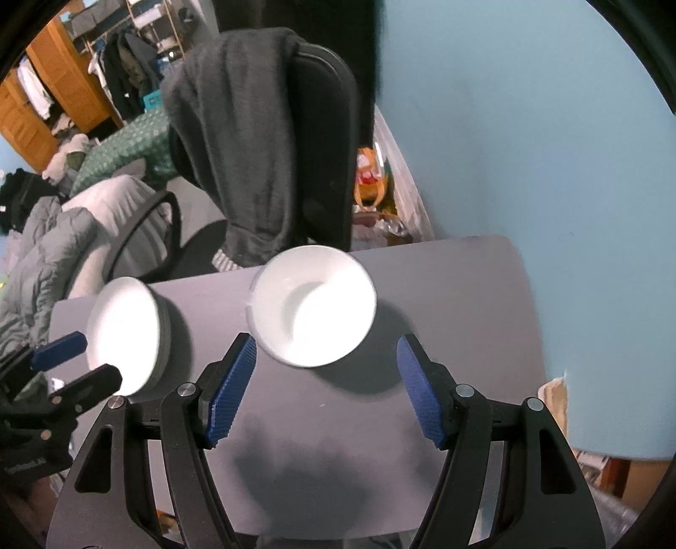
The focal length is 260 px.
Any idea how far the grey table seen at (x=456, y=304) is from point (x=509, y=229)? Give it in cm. A string stretched from the grey table seen at (x=456, y=304) to point (x=509, y=229) would measure 16.8 centimeters.
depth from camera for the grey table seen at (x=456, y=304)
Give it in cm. The grey table seen at (x=456, y=304) has a depth from the camera of 30.1 centimeters.
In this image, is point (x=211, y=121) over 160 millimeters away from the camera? yes
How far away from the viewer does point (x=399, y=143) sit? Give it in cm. Point (x=399, y=143) lies at roughly 74.1 centimeters from the camera.
